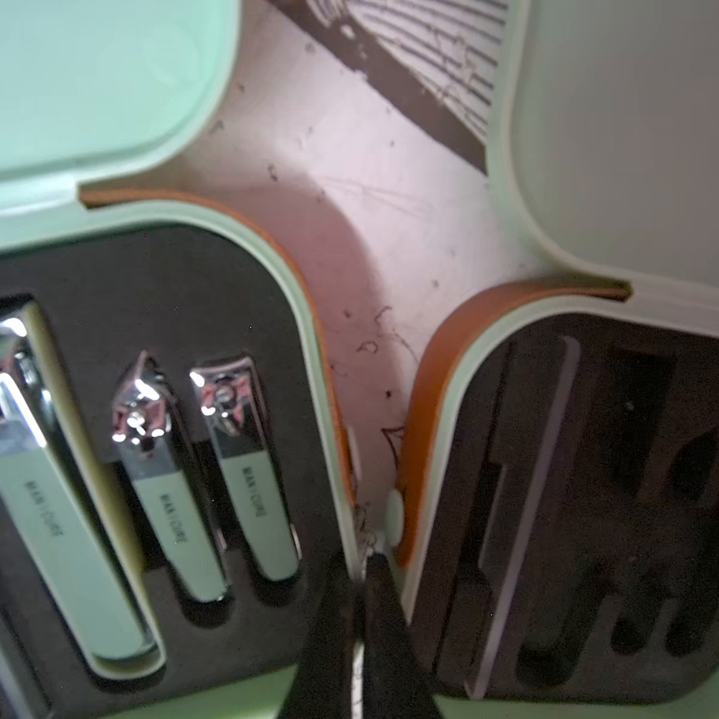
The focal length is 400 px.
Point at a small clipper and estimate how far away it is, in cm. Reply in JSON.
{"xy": [227, 395], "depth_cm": 8.0}
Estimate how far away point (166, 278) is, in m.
0.071
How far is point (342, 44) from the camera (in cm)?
8.0
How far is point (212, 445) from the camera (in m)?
0.083
